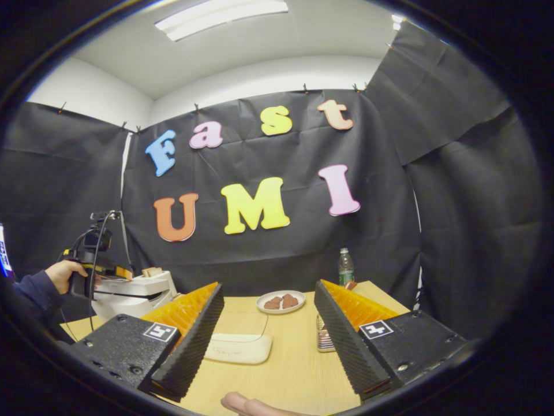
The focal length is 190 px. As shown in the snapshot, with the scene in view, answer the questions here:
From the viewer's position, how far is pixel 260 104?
1.120 meters

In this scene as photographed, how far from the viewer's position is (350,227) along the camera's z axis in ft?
2.966

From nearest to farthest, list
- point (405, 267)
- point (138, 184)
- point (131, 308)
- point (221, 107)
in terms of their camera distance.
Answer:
point (131, 308) < point (405, 267) < point (138, 184) < point (221, 107)

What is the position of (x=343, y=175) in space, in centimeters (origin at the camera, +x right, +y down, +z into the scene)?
(36.2, -19.8, 95.2)

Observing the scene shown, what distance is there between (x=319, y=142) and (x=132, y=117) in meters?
1.916

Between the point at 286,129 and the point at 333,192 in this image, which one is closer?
the point at 333,192

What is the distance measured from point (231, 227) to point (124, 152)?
1.088 meters

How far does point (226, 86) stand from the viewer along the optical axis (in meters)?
1.373

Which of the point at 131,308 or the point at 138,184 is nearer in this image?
the point at 131,308

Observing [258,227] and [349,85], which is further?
[349,85]

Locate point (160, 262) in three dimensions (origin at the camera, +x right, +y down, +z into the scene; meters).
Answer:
(-0.702, 0.372, 0.917)

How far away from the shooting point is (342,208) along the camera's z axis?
36.33 inches

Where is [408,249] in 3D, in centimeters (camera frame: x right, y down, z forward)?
(74.0, 25.6, 81.3)

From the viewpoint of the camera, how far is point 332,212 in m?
0.928

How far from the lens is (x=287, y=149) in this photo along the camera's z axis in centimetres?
105.0

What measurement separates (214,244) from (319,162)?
79.5cm

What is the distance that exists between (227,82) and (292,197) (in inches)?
60.07

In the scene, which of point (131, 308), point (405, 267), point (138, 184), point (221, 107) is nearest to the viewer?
point (131, 308)

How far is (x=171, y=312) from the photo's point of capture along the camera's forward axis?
0.084 meters

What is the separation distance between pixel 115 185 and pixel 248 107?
3.814 ft

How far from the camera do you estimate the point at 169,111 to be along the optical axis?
142.1cm

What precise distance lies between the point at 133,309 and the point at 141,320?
17.00 inches

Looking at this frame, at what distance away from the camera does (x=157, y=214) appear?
0.977m
